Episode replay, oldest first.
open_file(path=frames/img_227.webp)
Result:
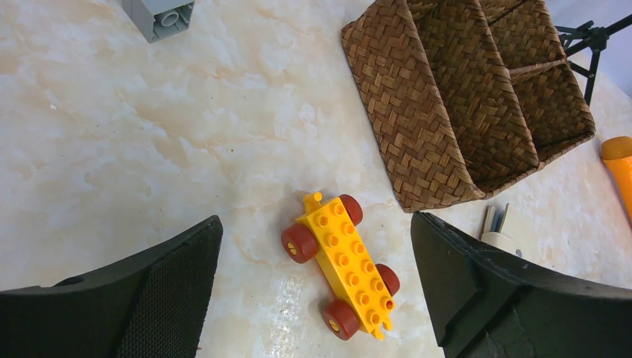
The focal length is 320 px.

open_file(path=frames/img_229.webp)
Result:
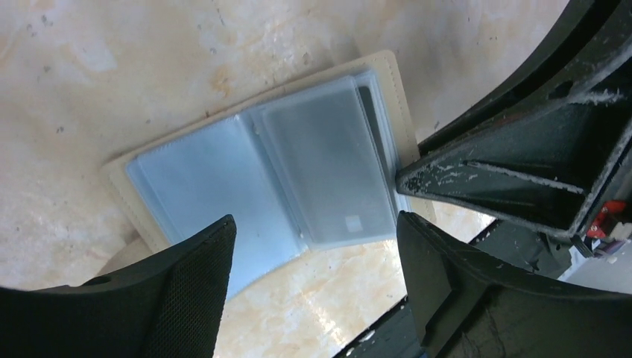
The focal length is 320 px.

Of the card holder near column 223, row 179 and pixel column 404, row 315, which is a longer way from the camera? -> pixel column 404, row 315
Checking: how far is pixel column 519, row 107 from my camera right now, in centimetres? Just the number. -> 13
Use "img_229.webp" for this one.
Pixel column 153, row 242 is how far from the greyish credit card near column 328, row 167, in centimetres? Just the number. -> 10
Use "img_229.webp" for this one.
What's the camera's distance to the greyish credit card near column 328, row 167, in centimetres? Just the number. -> 17
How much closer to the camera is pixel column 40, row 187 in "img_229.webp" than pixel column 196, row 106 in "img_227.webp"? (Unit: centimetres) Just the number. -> 8
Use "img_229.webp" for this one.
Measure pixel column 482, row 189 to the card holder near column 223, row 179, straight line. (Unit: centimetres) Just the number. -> 13
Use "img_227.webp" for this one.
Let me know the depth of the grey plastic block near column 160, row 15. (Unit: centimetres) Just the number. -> 20
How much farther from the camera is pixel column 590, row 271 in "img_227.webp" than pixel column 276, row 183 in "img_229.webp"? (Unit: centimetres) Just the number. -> 28
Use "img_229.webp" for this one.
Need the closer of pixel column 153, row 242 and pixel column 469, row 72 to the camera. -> pixel column 153, row 242
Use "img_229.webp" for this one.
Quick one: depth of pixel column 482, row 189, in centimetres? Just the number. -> 16
